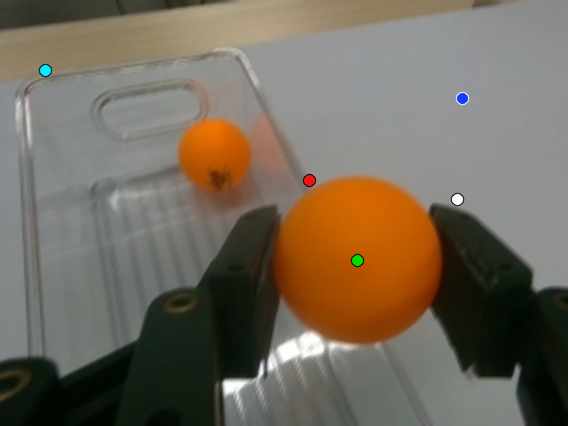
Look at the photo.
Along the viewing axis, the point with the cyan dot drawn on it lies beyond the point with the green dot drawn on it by 25.5 centimeters.
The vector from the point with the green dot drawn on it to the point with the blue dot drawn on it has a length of 28.4 centimeters.
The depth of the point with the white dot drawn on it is 24.4 centimeters.
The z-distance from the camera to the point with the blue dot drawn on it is 29.9 centimeters.
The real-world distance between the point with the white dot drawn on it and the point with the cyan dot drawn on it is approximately 33.1 centimeters.
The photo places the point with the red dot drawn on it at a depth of 24.7 centimeters.
